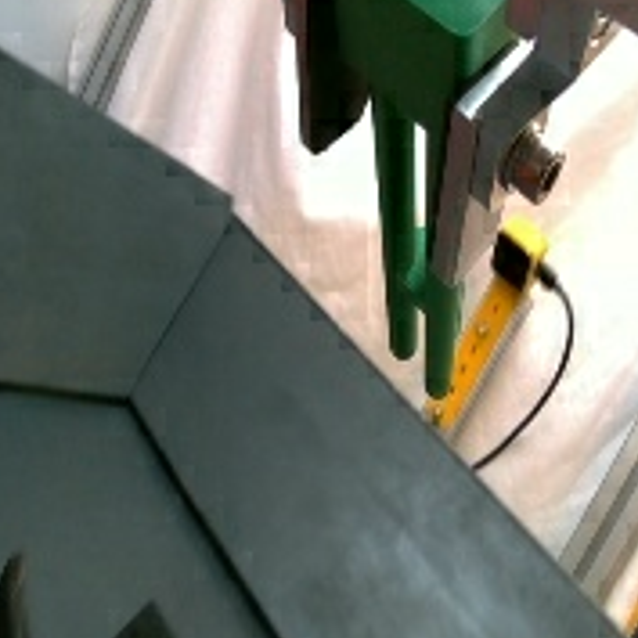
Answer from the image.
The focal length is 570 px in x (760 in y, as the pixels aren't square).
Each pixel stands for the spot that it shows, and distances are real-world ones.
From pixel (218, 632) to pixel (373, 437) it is 188 millimeters.
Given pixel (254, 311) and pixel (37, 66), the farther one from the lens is pixel (37, 66).
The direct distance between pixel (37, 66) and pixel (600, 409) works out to 974 millimeters.
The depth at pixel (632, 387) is 534 millimeters.
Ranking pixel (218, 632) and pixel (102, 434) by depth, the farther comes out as pixel (102, 434).
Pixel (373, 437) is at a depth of 528 millimeters.
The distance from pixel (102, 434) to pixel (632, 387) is 495 millimeters.
